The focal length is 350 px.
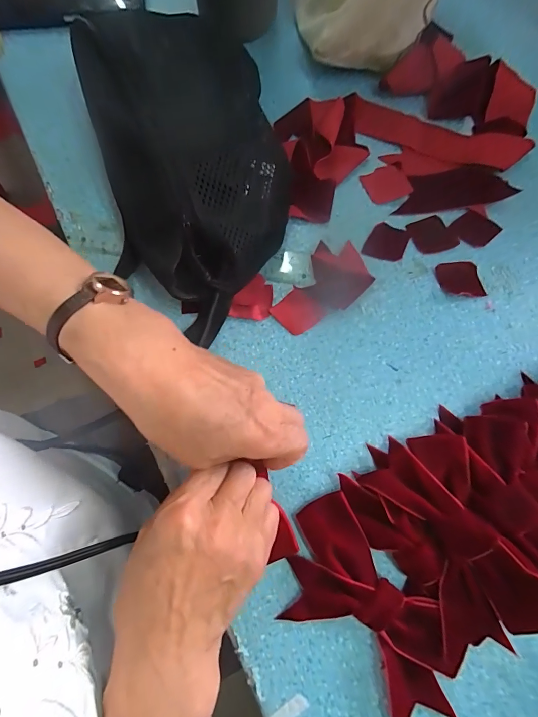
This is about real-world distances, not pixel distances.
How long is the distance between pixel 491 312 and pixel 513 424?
0.314 ft

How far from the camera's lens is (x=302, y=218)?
1.016 feet

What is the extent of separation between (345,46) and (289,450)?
355 millimetres

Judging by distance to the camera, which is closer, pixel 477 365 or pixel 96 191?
pixel 477 365

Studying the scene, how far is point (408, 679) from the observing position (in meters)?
0.23

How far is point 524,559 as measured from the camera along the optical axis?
0.22 meters

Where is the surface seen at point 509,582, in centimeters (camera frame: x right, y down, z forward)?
(14.8, 13.8, 21.6)

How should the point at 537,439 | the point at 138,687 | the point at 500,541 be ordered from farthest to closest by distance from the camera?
the point at 537,439 → the point at 500,541 → the point at 138,687

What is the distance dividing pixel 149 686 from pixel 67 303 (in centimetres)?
19.4

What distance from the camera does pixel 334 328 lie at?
0.29m

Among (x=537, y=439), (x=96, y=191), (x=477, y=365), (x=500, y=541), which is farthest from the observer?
(x=96, y=191)

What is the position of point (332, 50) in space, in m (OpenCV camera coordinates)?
(0.058, -0.281, 0.319)

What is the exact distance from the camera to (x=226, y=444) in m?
0.19

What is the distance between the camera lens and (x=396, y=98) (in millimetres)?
342

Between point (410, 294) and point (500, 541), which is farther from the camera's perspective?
point (410, 294)

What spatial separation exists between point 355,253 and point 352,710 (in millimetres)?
328

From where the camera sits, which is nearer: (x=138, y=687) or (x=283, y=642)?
(x=138, y=687)

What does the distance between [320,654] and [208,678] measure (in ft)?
0.29

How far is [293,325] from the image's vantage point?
289mm

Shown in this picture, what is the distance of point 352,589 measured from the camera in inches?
9.07

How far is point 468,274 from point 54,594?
0.36m

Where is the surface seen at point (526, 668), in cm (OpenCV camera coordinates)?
(17.0, 20.4, 23.0)

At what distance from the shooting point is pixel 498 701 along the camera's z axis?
8.91 inches
